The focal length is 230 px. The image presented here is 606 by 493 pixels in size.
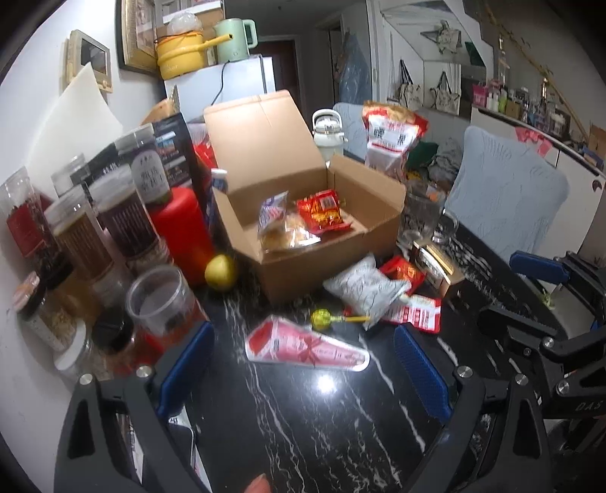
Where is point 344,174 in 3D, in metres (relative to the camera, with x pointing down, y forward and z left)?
(-0.170, 0.455, -0.088)

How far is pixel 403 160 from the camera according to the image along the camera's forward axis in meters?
0.47

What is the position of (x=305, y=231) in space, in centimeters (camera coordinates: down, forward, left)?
(-4.5, 41.7, -0.6)

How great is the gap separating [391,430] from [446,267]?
0.791 feet

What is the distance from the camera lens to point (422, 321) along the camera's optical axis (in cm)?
27.9

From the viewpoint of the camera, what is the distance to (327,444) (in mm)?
186

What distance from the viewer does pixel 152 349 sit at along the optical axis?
0.750 ft

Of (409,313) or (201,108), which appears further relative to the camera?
(201,108)

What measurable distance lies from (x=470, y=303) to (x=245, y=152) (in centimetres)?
51.9

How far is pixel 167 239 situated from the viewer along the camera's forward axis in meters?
0.29

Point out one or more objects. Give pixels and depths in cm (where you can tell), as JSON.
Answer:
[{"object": "open cardboard box", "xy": [326, 243]}, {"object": "black tabletop", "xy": [303, 425], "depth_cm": 20.6}]

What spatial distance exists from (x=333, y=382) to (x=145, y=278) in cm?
26.4

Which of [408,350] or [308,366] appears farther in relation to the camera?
[308,366]

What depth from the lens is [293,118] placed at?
1.626 ft

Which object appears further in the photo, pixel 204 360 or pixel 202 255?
pixel 202 255

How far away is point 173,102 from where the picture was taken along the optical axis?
52.4cm

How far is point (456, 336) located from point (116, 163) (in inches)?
22.83

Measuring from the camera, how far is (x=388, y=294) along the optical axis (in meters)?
0.28
